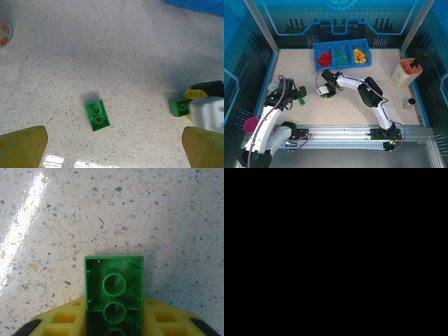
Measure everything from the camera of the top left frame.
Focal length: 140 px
1. Is the loose green brick at <97, 115> less than 20 centimetres from the gripper's fingertips? Return a boolean.
True
